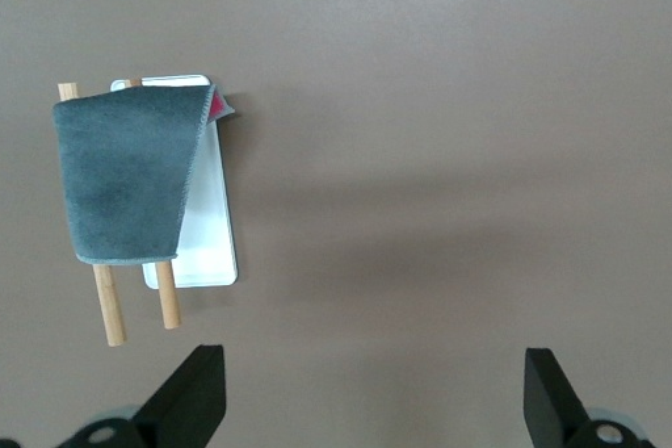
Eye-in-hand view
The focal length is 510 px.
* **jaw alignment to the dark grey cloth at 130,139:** left: 0.23m / up: 0.06m
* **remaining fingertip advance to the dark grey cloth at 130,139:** 0.28m
